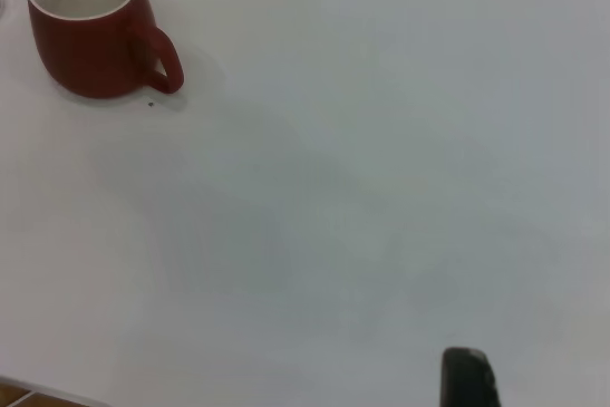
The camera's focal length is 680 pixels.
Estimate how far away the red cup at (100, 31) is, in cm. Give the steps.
Physical span ≈ 9.5 cm
Edges: (42, 61), (150, 7)
Span in pixels = √((150 - 42)² + (61 - 7)²) = 121 px
Distance from the camera = focal length · physical span / span in pixels = 680 · 9.5 / 121 = 53.4 cm
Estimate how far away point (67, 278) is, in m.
0.487
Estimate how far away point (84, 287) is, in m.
0.485
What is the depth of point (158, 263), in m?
0.499
